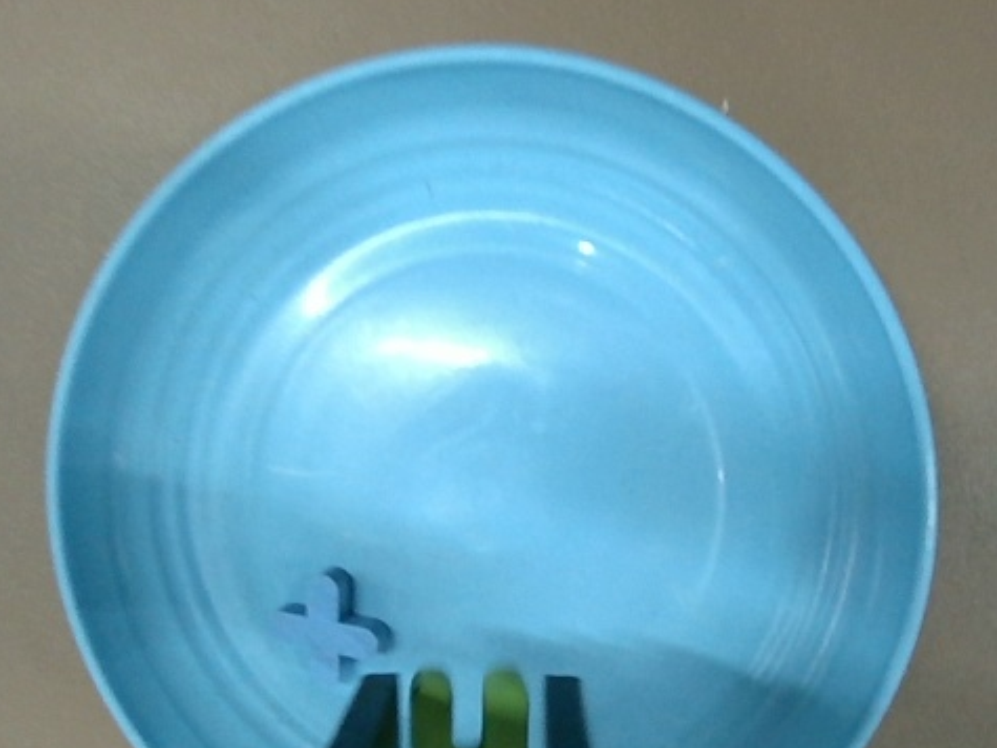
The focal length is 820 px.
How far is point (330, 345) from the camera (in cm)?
20.2
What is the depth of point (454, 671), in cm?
20.6
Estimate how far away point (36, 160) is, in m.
0.212
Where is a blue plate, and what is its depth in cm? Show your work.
Pixel: (485, 330)
Edges: (80, 643), (890, 307)
Apparent size = √((890 − 80)² + (643 − 307)²) = 877 px
Real size ≈ 19.8 cm
Depth = focal length × real size ÷ apparent size = 820 × 19.8 ÷ 877 = 18.5 cm
